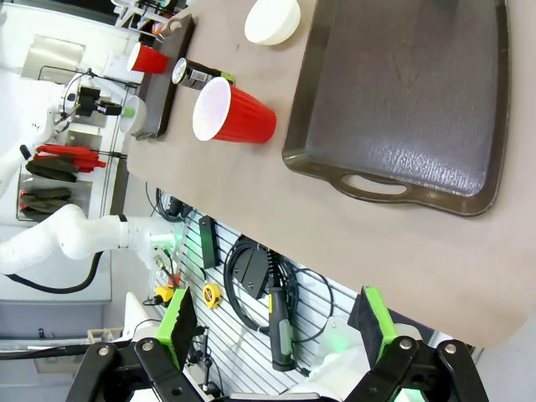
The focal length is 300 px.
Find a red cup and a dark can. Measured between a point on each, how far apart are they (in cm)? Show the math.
Red cup: pixel (228, 115), depth ≈ 39.8 cm
Dark can: pixel (190, 74), depth ≈ 50.6 cm
Difference across the image ≈ 14.7 cm
Depth difference = 50.6 − 39.8 = 10.8 cm
Total distance = √(difference across the image² + depth difference²) = √(14.7² + 10.8²) = 18.2 cm
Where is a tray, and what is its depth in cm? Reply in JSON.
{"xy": [403, 96], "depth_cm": 32.1}
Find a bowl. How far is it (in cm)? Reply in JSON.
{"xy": [272, 21], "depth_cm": 43.7}
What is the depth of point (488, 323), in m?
0.24
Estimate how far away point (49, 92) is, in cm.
63.5
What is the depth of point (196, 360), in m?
0.80
